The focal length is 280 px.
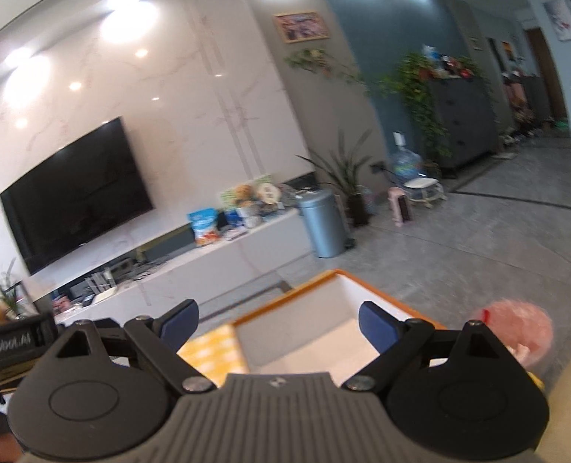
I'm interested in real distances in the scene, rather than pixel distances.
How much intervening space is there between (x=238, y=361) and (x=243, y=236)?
49.81 inches

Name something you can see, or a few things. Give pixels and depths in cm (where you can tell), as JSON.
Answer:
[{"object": "pink plastic bag", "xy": [518, 329]}, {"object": "grey bin", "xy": [323, 223], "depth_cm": 165.4}, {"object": "dark television", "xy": [76, 190], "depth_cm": 144.9}]

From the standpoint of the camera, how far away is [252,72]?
178.8cm

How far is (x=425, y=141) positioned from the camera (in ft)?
7.34

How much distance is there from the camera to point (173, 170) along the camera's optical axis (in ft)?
5.70

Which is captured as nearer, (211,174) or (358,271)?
(358,271)

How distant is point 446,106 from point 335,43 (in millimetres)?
1130

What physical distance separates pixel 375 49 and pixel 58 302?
3.41m

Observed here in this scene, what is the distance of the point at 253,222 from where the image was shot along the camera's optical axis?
1828 mm

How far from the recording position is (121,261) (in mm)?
1708

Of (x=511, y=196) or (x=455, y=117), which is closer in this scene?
(x=511, y=196)

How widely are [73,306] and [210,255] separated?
1.18m

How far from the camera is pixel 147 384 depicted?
2.04 inches

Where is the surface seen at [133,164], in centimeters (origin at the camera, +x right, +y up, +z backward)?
(-96.6, 43.5, -155.5)

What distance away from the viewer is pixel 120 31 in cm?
139.0

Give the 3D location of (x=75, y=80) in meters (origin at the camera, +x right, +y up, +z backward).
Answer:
(-1.509, 1.110, -1.365)

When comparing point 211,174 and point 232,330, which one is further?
point 211,174

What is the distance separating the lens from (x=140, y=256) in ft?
5.76
